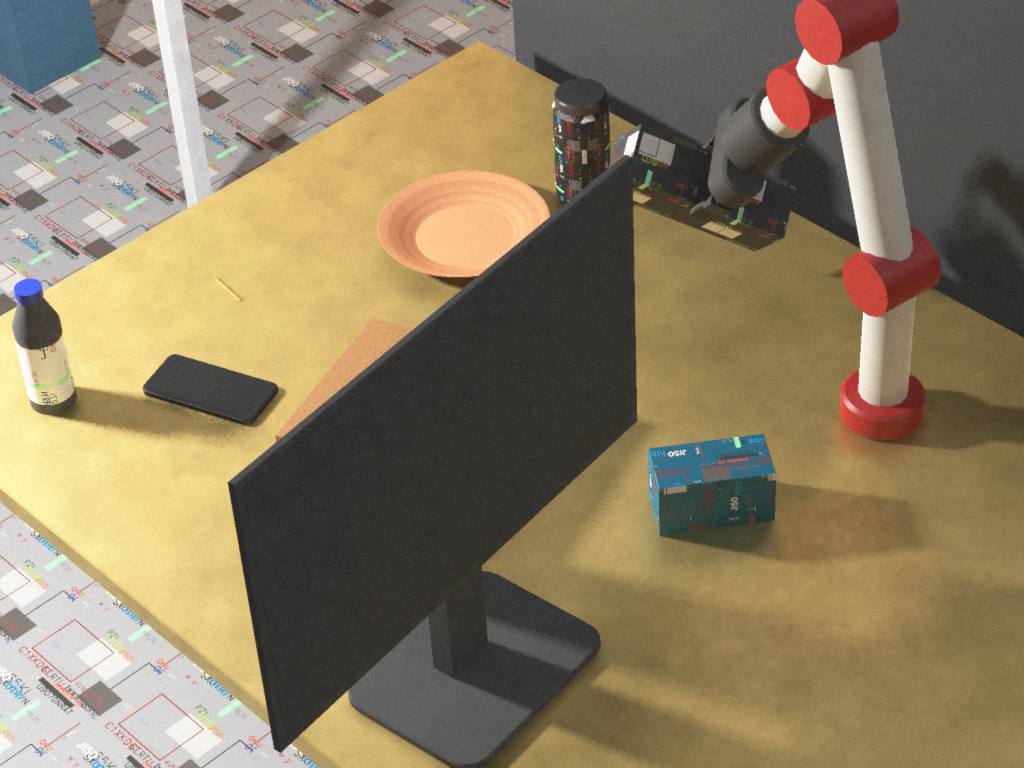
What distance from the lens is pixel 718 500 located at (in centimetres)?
252.0

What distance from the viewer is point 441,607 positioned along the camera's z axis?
2.33m

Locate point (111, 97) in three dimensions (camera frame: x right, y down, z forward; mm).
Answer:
(-782, -560, 4770)

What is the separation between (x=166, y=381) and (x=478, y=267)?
396 mm

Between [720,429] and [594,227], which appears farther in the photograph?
[720,429]

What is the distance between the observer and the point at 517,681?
7.839 feet

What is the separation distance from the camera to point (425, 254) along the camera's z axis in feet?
9.54

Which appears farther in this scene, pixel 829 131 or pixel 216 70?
pixel 216 70

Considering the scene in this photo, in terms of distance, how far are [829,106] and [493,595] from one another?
613 mm

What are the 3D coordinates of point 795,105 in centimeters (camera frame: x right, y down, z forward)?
(29.4, -28.9, 253.1)

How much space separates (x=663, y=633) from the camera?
244.1 cm

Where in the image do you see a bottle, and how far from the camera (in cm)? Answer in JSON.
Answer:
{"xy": [42, 350], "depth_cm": 266.8}

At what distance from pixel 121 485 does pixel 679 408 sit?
2.015 ft

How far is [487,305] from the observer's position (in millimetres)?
2152

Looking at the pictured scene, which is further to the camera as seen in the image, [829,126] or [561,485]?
[829,126]

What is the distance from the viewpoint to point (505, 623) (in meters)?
2.45

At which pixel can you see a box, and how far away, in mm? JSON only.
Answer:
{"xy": [685, 186], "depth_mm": 2726}

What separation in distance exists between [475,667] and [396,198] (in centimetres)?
75.7

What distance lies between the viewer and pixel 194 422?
2.71 meters
